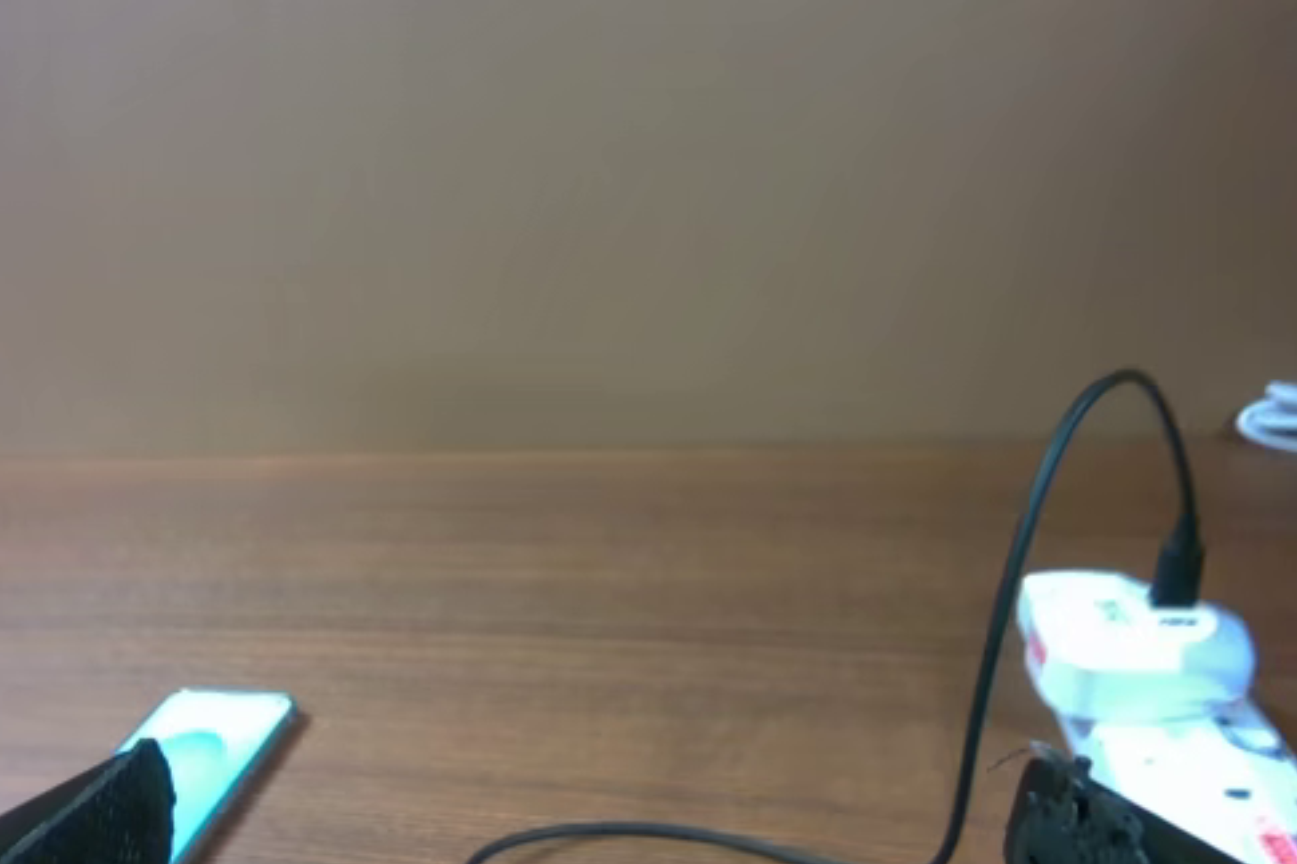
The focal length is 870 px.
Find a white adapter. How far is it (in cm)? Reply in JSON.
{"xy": [1127, 659], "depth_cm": 30.7}
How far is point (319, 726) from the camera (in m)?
0.396
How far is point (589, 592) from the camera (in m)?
0.476
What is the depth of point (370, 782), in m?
0.361
